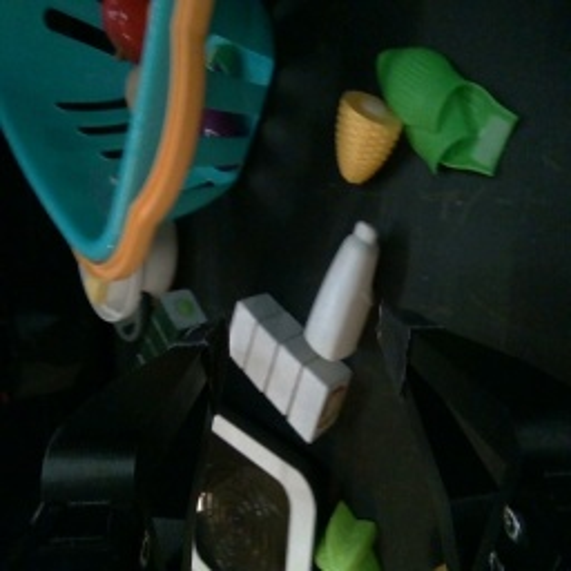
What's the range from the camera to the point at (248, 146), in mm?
It's roughly 308 millimeters from the lens.
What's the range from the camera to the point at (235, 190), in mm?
It's roughly 323 millimeters from the lens.
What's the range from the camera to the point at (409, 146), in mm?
It's roughly 226 millimeters from the lens.
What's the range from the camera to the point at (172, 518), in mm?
It's roughly 102 millimeters from the lens.
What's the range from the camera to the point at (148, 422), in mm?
It's roughly 80 millimeters from the lens.
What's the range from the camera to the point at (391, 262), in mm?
It's roughly 240 millimeters from the lens.
